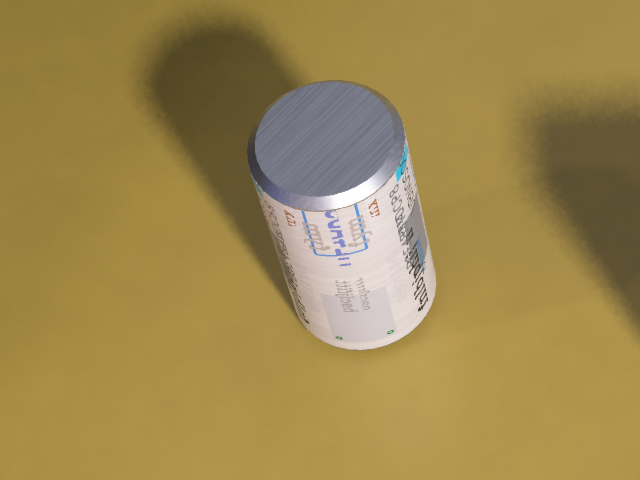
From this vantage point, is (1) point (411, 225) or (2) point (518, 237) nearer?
(1) point (411, 225)

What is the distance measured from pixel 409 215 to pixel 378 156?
42 mm

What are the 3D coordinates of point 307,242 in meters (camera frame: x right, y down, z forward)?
(-0.005, 0.001, 0.867)

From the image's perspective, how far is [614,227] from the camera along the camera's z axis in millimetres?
956

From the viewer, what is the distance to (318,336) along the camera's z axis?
94.1 centimetres

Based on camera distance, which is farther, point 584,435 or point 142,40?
point 142,40

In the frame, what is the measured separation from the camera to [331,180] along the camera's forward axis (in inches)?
33.29

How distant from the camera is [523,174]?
0.980 m

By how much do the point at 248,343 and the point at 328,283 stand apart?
78 millimetres

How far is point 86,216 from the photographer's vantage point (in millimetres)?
1007

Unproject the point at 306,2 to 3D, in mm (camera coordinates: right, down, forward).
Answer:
(-7, -120, 1058)

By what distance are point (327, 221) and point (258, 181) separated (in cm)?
3.3

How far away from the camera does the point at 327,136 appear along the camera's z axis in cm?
85.8

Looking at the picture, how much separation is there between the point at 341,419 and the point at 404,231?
0.097 m

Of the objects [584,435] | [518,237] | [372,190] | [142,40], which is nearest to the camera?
[372,190]

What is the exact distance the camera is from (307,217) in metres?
0.849

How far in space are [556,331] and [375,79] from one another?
17.1 centimetres

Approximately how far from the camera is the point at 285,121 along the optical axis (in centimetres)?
86.5

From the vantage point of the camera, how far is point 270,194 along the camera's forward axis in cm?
85.1

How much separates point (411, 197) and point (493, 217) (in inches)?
4.01

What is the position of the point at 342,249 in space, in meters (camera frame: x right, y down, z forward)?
(0.009, 0.004, 0.867)

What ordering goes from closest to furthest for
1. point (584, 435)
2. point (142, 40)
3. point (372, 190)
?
point (372, 190) < point (584, 435) < point (142, 40)
